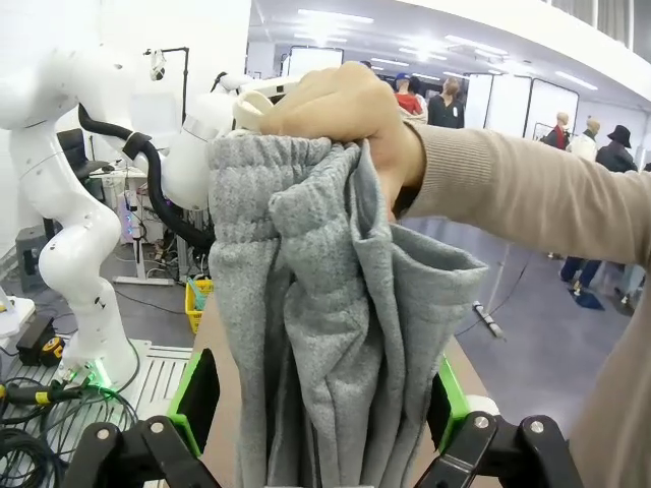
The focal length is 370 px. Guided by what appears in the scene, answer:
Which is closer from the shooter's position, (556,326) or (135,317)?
(135,317)

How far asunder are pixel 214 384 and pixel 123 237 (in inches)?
121.84

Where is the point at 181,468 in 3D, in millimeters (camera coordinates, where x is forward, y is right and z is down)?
(79, -37, 54)

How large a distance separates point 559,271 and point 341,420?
396.4 centimetres

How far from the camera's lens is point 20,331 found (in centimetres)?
76.0

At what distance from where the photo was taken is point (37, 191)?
1.746 feet

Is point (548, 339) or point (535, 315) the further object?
point (535, 315)

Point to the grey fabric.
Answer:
(326, 336)

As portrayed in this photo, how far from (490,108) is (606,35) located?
230.7 centimetres

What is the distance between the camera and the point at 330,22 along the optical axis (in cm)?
467.9

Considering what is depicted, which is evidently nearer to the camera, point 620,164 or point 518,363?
point 518,363

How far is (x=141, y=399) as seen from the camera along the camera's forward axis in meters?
0.727

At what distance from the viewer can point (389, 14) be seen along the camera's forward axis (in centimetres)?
384.7

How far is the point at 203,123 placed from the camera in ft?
1.459

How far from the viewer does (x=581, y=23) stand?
10.312ft

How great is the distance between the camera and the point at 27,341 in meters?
0.720

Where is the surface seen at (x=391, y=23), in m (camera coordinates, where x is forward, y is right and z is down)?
(4.310, 0.888, -3.190)

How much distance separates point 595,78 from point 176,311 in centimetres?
583.1
